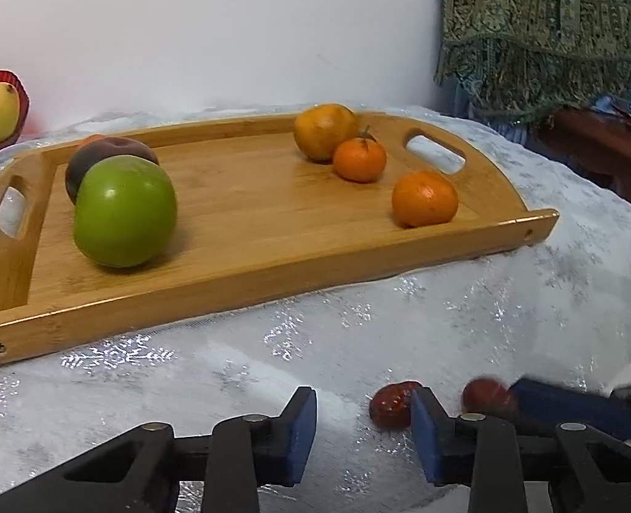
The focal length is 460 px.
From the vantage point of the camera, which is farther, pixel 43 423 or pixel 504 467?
pixel 43 423

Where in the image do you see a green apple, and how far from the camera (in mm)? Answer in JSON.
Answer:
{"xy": [125, 211], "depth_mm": 209}

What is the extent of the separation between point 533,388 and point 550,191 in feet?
1.02

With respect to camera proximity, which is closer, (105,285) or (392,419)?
(392,419)

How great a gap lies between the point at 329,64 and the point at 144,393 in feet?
2.28

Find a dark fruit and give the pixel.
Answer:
(91, 161)

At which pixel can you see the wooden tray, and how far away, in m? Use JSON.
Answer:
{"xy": [259, 293], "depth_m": 0.222}

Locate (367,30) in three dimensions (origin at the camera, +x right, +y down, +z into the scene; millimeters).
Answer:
(82, -402, 738)

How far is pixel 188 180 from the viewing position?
1.114ft

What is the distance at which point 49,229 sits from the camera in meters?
0.27

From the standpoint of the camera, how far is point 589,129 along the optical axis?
2.198 feet

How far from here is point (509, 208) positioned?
0.994 feet

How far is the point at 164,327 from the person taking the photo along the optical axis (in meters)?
0.21

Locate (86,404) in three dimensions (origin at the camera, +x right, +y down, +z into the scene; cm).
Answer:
(-10.0, 6.1, 17.2)

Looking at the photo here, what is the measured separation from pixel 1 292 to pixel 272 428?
178 mm

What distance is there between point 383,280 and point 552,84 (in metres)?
0.75

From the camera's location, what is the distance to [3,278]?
0.20 metres

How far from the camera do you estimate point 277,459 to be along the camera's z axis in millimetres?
93

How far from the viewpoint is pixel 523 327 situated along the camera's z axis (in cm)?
23.5

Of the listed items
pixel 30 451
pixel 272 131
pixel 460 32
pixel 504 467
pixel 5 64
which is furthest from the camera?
pixel 460 32
